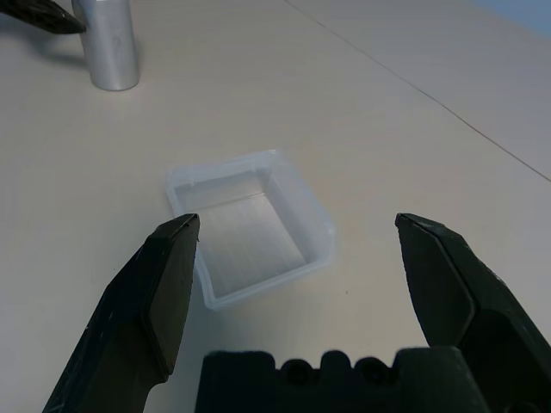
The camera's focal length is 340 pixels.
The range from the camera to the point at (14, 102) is 35.0 cm.
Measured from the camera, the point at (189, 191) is 29.4 cm away.
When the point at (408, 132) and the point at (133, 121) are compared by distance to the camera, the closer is the point at (133, 121).
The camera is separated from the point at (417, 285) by 11.0 cm.
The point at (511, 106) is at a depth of 53.5 cm.
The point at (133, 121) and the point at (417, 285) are 33.7 cm apart.
